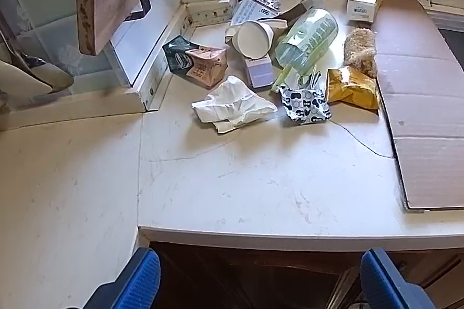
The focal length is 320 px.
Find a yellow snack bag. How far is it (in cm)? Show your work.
Location: (353, 86)
Opposite edges: (326, 83), (377, 93)
Apparent size = √((377 − 326)² + (93 − 83)²) = 52 px
Physical size ≈ 6.9 cm
Depth = focal length × physical size / apparent size = 320 × 6.9 / 52 = 42.5 cm
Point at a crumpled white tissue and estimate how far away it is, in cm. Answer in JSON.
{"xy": [233, 106], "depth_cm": 40.0}
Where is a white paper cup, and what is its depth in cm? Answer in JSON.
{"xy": [255, 38], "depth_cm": 43.0}
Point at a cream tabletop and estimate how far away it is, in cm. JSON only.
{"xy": [259, 176], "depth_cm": 37.1}
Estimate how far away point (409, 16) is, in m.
0.540
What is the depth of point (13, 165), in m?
0.441
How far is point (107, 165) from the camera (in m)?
0.409
